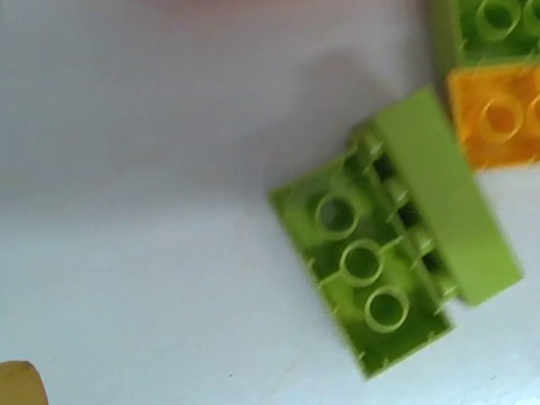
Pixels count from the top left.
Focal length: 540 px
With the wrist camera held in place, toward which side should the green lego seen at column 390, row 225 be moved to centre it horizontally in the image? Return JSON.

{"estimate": "left"}

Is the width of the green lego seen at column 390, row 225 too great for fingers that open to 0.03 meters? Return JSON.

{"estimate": true}

